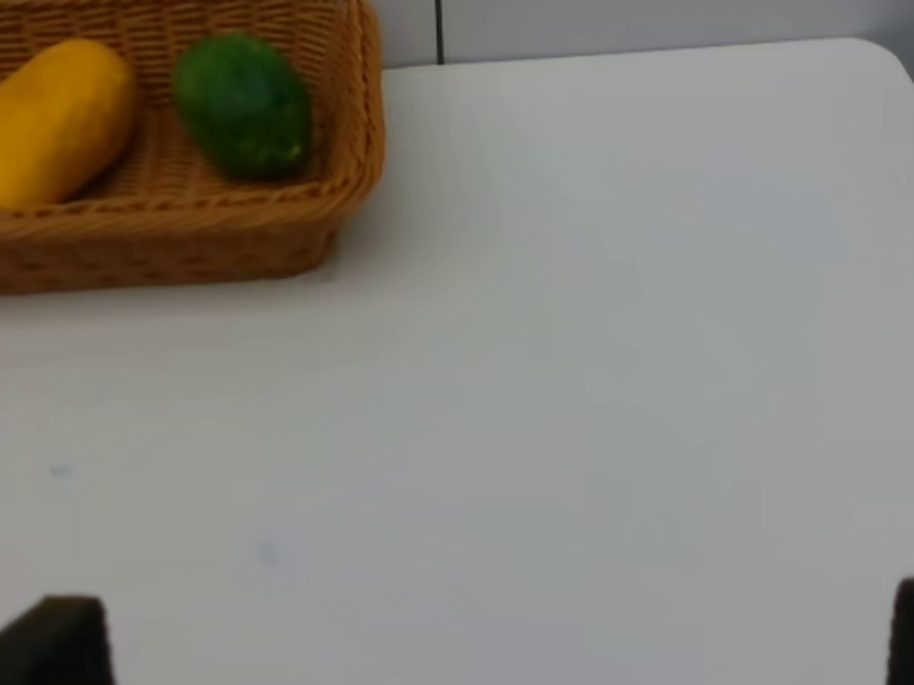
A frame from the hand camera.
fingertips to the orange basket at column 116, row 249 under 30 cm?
no
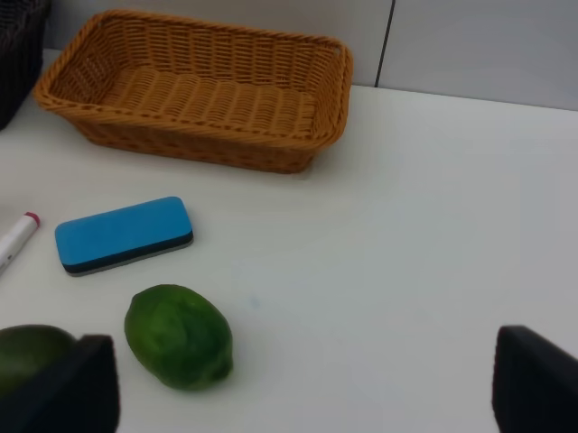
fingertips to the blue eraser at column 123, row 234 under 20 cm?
no
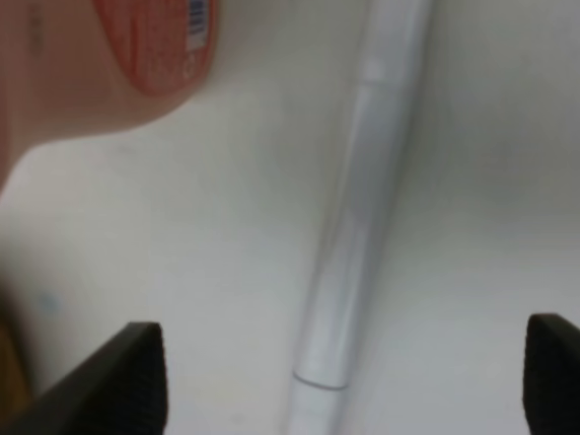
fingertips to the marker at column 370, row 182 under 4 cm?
no
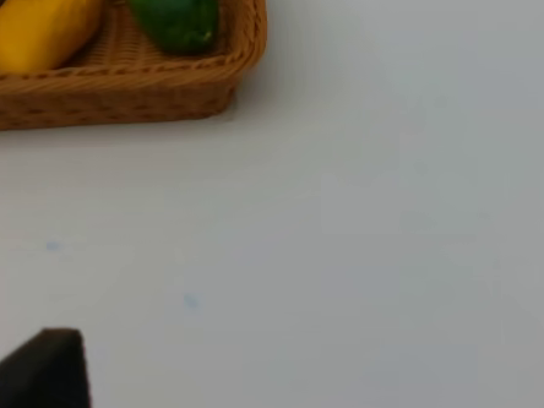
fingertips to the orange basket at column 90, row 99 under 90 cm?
yes
